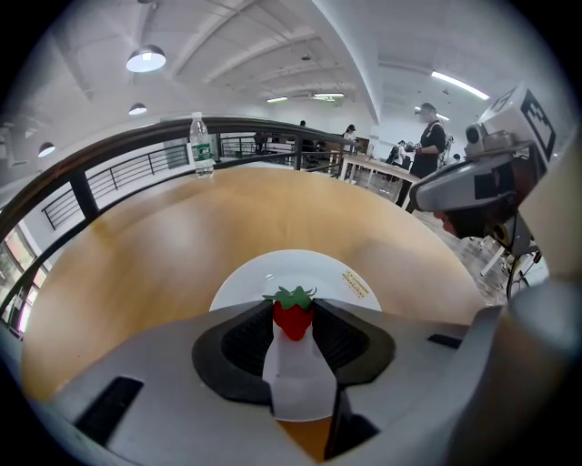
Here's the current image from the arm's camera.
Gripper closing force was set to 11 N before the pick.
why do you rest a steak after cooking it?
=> Resting lets the juices settle back through the meat so fewer run out when you cut it.
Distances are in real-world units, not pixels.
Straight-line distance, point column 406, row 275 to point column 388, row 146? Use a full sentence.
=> The real-world distance between point column 406, row 275 and point column 388, row 146 is approximately 665.1 cm.
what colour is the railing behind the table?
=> The railing is black.
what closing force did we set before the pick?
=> 11 N
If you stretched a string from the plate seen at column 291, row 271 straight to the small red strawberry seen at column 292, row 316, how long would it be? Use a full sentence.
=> The vector from the plate seen at column 291, row 271 to the small red strawberry seen at column 292, row 316 has a length of 5.2 cm.
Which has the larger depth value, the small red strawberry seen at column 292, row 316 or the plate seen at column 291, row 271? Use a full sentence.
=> Between the small red strawberry seen at column 292, row 316 and the plate seen at column 291, row 271, the one lying at greater depth is the plate.
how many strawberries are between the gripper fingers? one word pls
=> One
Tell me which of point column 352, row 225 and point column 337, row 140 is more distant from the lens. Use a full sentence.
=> Of the two, point column 352, row 225 and point column 337, row 140, the farther is point column 337, row 140.
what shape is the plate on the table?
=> The plate is round.
